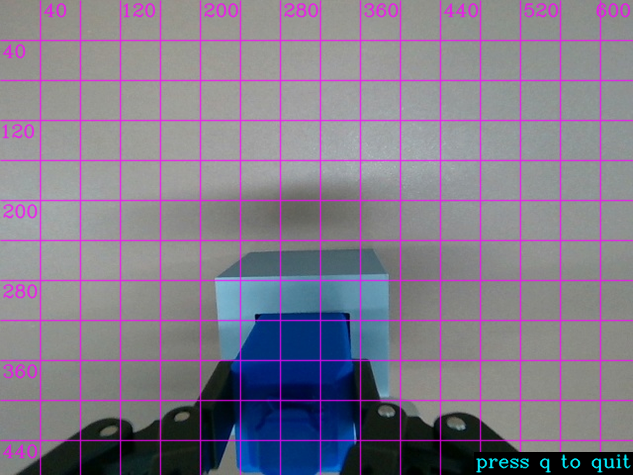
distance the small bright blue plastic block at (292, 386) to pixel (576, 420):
259 mm.
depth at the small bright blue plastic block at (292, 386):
143 mm.
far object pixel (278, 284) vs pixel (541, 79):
Pixel (541, 79).
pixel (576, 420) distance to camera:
283 mm.
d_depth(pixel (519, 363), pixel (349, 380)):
136 mm.
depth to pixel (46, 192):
278 mm.
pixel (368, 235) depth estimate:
273 mm.
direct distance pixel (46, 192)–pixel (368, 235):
238 mm.
